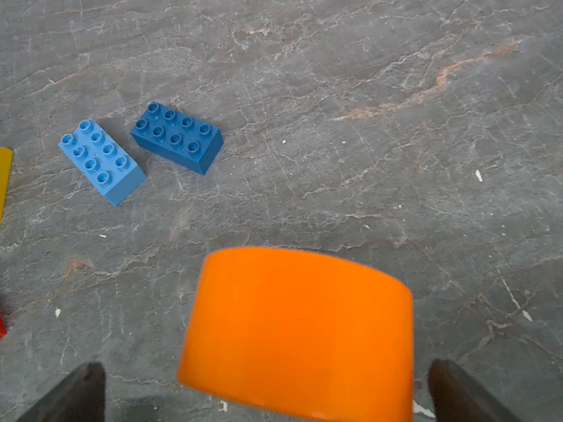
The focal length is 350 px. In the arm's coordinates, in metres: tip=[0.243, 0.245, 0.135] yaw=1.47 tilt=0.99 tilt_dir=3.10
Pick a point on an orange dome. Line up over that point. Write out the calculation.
Orange dome: at (299, 339)
Spot straight below the gripper: (271, 380)
Offset right in the image ≈ 0.008 m
Offset up in the image ≈ 0.006 m
Image right, in the arm's axes = (cos(yaw), sin(yaw)) = (cos(1.47), sin(1.47)) = (0.101, 0.995)
Image up, in the arm's axes = (-sin(yaw), cos(yaw)) = (-0.995, 0.101)
Move = offset right · image right + offset up · image up = 0.008 · (0.101, 0.995) + 0.006 · (-0.995, 0.101) = (-0.005, 0.009) m
Goal = tip + move = (0.243, 0.245) + (-0.005, 0.009) = (0.238, 0.254) m
Distance to move = √((-0.005)² + 0.009²) = 0.010 m
Already lined up (within 0.02 m)? 0.010 < 0.02, so yes
